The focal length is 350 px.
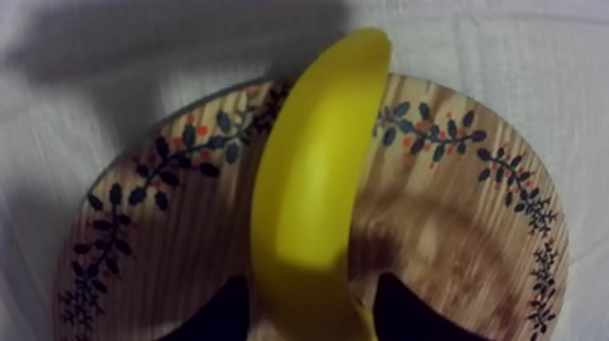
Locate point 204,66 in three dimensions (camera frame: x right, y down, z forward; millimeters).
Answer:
(-47, -50, 156)

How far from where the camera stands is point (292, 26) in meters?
0.159

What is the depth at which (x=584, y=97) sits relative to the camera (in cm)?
21.2

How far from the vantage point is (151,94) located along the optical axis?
0.154 meters

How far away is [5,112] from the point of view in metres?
0.139

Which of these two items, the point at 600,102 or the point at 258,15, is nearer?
the point at 258,15

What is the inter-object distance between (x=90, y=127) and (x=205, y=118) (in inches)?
2.58

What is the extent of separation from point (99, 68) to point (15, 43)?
0.061 metres

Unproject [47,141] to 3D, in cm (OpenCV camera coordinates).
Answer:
(-13.6, -1.7, 14.8)

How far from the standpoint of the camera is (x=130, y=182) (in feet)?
0.485

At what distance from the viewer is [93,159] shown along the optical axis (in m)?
0.156

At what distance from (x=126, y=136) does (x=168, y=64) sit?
0.132ft

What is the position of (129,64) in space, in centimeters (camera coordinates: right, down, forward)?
(-8.4, -5.2, 14.8)

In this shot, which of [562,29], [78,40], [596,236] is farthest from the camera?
[596,236]

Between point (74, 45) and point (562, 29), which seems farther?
point (562, 29)

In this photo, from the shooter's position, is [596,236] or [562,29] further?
[596,236]

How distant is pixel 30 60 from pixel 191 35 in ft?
0.305

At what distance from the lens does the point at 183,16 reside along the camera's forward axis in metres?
0.148

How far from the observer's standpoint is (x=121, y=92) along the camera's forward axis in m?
0.151

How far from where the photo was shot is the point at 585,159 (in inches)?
8.74

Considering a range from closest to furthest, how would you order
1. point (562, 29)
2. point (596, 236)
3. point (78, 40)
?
point (78, 40) < point (562, 29) < point (596, 236)

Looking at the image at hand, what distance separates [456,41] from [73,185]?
0.748ft
